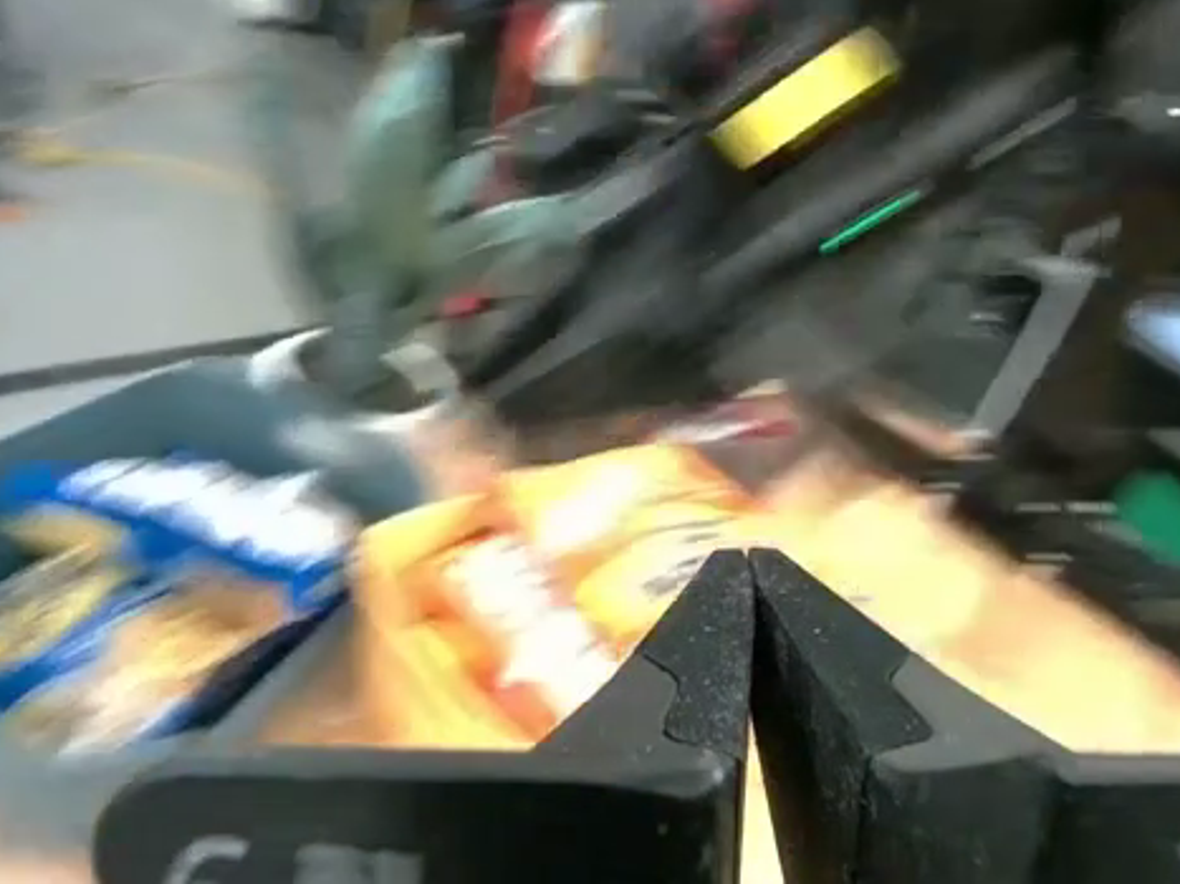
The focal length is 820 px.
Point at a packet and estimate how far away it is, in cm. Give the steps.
Location: (243, 539)
Edges: (165, 578), (184, 459)
Size in pixels = sqrt((184 - 165)^2 + (578 - 459)^2) = 121 px
True size ≈ 4.9 cm
Depth = focal length * true size / size in pixels = 820 * 4.9 / 121 = 33.2 cm
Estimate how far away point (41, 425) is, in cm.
33.6
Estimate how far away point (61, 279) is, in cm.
190.8
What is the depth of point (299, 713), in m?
0.36
